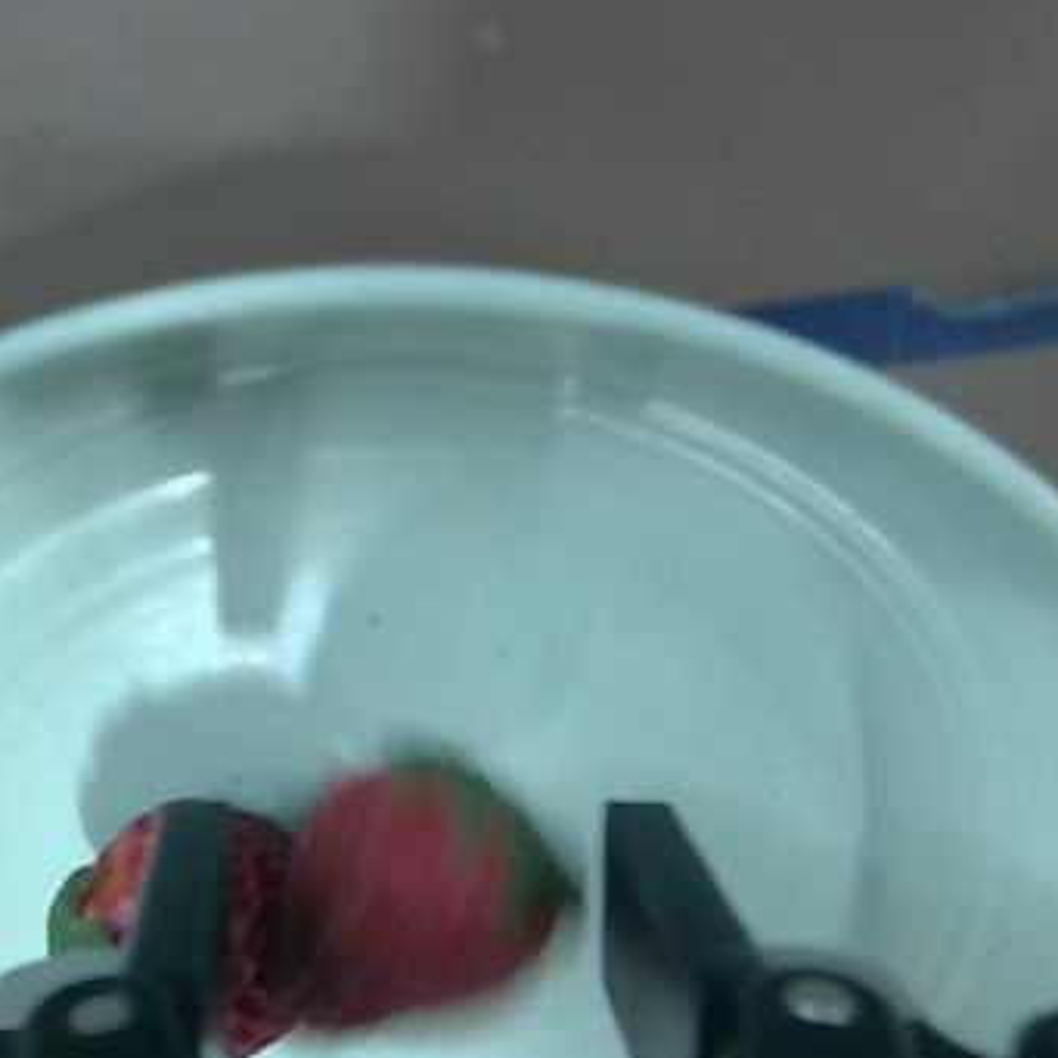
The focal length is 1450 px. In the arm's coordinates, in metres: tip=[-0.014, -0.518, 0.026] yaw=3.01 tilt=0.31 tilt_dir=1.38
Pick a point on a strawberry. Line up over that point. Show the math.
Strawberry: pixel (426, 892)
Going straight down, the gripper lands at: (420, 869)
Error right in the image ≈ 0.000 m
Error up in the image ≈ -0.002 m
Image right, in the arm's axes = (cos(yaw), sin(yaw)) = (cos(3.01), sin(3.01)) = (-0.991, 0.131)
Image up, in the arm's axes = (-sin(yaw), cos(yaw)) = (-0.131, -0.991)
Move = error right × image right + error up × image up = 0.000 × (-0.991, 0.131) + (-0.002) × (-0.131, -0.991) = (0.000, 0.002) m
Goal = tip + move = (-0.014, -0.518) + (0.000, 0.002) = (-0.014, -0.516) m
Distance to move = √(0.000² + 0.002²) = 0.002 m
Lined up before the move (within 0.02 m)? 0.002 < 0.02, so yes
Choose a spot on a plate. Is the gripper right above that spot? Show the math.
Plate: pixel (240, 535)
Going straight down, the gripper lands at: (420, 869)
Error right in the image ≈ -0.020 m
Error up in the image ≈ 0.034 m
Image right, in the arm's axes = (cos(yaw), sin(yaw)) = (cos(3.01), sin(3.01)) = (-0.991, 0.131)
Image up, in the arm's axes = (-sin(yaw), cos(yaw)) = (-0.131, -0.991)
Move = error right × image right + error up × image up = -0.020 × (-0.991, 0.131) + 0.034 × (-0.131, -0.991) = (0.015, -0.036) m
Goal = tip + move = (-0.014, -0.518) + (0.015, -0.036) = (0.001, -0.554) m
Distance to move = √(0.015² + (-0.036)²) = 0.039 m
Lined up (within 0.02 m)? 0.039 ≥ 0.02, so no
